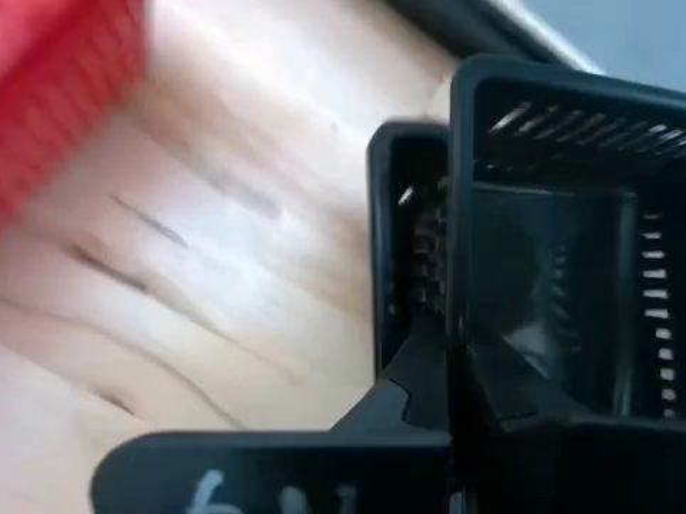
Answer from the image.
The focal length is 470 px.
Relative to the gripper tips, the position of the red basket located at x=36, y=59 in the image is higher.
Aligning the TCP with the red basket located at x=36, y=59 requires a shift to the left.
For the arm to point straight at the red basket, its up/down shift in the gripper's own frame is 6cm up.
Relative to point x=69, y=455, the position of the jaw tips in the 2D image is higher.
